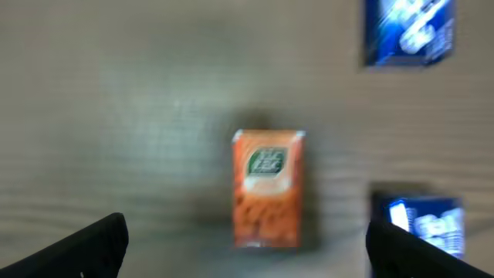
Relative to my fingers, the orange candy box seen at (268, 188) is on my right.
In the gripper's forward direction, the gap from the tips to the orange candy box seen at (268, 188) measures 3.0 centimetres.
